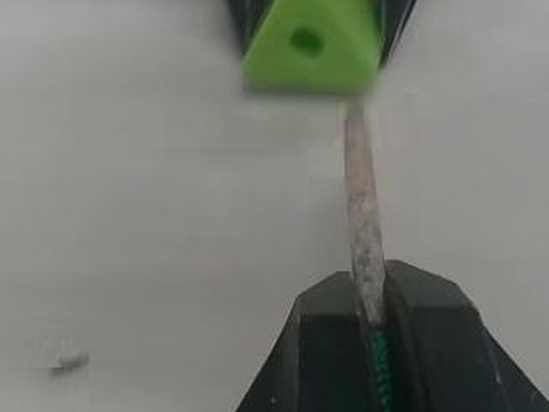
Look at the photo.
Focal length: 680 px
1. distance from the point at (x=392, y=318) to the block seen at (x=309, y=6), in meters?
around 0.091 meters
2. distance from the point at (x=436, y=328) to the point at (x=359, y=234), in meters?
around 0.032 meters
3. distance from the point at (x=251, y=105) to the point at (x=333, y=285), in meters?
around 0.084 meters
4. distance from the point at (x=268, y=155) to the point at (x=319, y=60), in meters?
around 0.026 meters
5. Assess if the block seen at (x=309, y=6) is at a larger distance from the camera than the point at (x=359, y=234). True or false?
true
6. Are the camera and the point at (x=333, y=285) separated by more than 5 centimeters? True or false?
true
